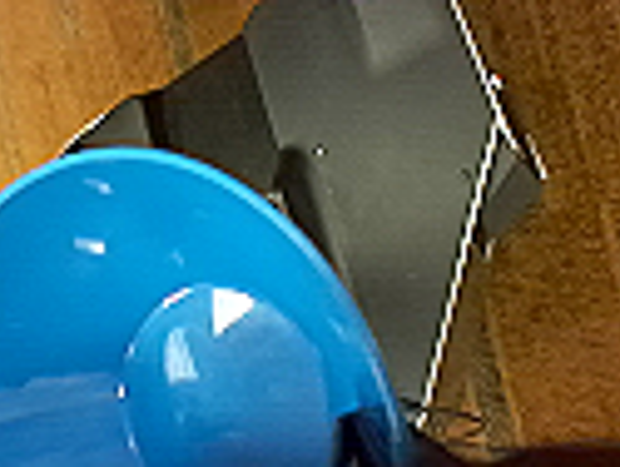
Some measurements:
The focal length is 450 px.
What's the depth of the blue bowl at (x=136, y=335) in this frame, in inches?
About 7.5 inches from the camera.
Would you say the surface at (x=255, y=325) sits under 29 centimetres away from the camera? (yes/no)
Yes.
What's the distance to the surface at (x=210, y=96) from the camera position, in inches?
Roughly 24.3 inches.
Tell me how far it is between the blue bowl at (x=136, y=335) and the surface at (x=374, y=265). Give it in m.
0.315 metres or so.
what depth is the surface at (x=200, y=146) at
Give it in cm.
61.6 centimetres or so.
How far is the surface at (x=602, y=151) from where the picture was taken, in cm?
About 62.2 centimetres.
